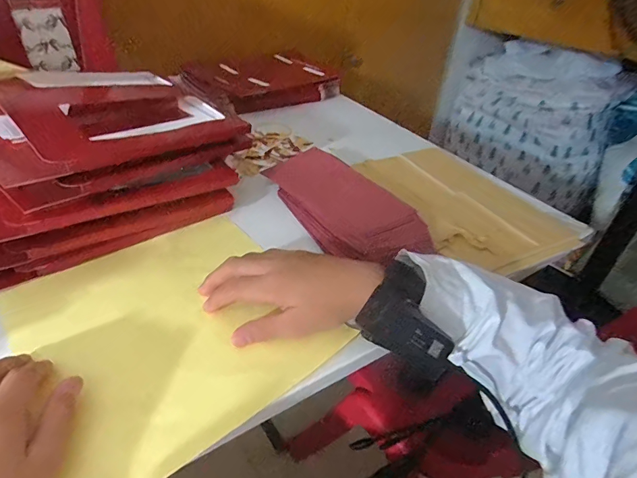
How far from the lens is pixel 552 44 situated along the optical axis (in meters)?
1.192

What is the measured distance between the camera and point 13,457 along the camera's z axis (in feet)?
0.677

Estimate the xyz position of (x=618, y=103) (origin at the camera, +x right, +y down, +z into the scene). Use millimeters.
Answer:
(833, -376, 1102)

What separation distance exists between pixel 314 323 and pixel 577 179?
123.8 centimetres

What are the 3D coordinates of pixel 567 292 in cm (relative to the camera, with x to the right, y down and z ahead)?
(70.4, 15.1, 112.0)

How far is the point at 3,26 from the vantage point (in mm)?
547

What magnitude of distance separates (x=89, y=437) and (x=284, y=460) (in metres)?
0.557

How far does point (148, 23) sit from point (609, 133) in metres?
1.238

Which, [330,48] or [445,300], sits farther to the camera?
[330,48]

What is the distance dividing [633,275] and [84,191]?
123.8cm

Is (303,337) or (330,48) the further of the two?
(330,48)

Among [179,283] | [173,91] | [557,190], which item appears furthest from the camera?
[557,190]

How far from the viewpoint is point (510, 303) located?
0.325m

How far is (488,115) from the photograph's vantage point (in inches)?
51.83

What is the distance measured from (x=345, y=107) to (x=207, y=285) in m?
0.515

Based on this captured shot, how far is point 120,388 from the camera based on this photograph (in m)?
0.276

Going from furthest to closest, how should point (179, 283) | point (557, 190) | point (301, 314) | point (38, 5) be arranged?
point (557, 190) → point (38, 5) → point (179, 283) → point (301, 314)

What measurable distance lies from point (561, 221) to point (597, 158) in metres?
0.898

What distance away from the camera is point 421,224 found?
0.429 meters

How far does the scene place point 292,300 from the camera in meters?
0.310

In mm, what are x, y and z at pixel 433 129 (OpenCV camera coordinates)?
(449, -425, 1549)

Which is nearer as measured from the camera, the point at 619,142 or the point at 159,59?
the point at 159,59

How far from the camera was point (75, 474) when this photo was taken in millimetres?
230
